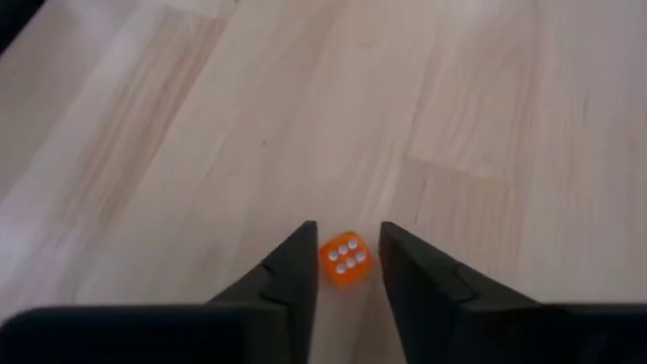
[request] I want to know how far the tiny orange die is from the camera. Use cm. Format: JSON
[reply] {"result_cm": 11}
